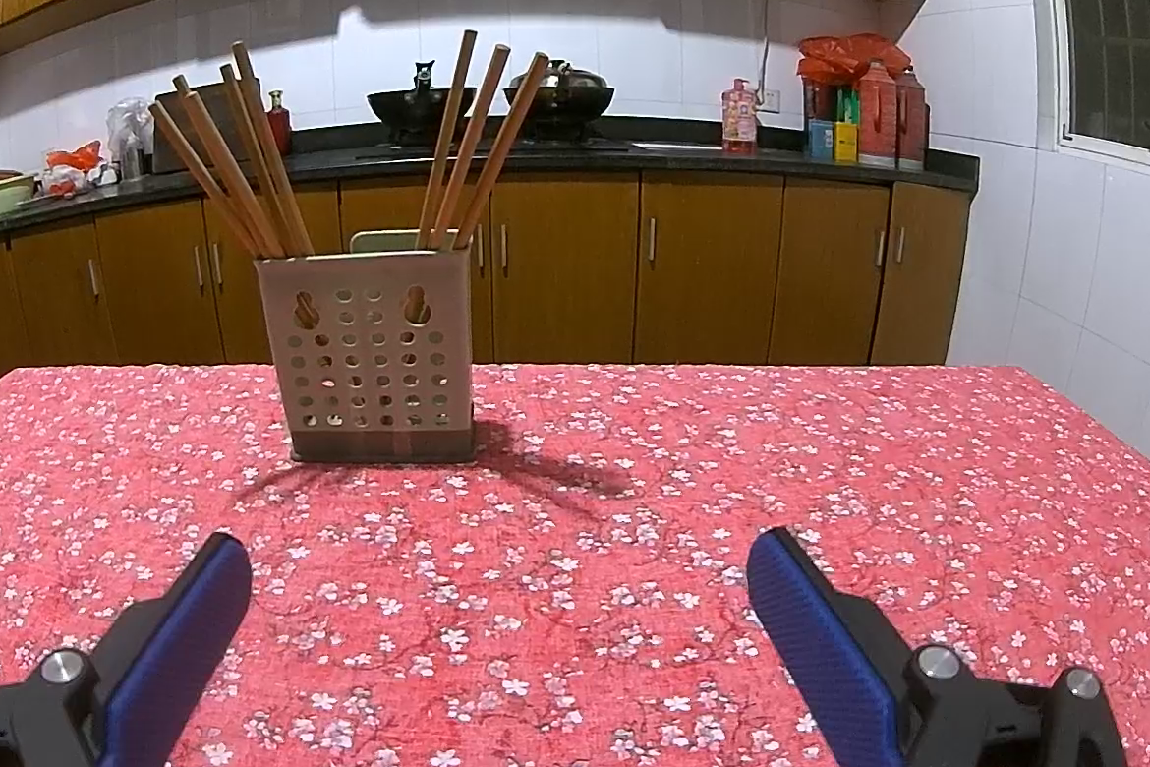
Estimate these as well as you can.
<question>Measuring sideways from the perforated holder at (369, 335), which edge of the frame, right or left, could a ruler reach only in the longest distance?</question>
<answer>Right</answer>
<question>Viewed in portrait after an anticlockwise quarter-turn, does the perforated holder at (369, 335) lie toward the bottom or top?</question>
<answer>Bottom</answer>
